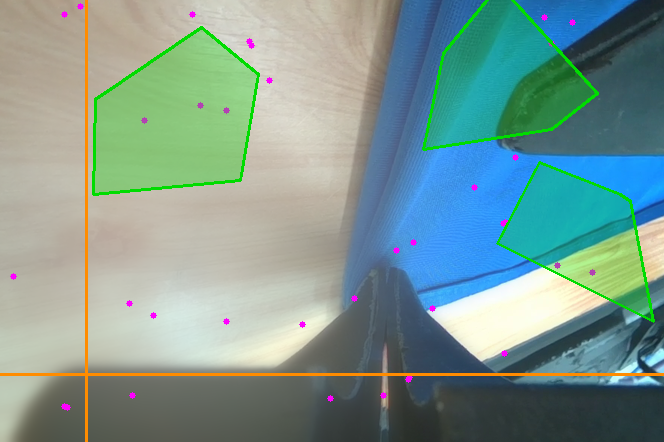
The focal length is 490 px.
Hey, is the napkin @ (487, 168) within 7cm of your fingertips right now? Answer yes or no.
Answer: yes
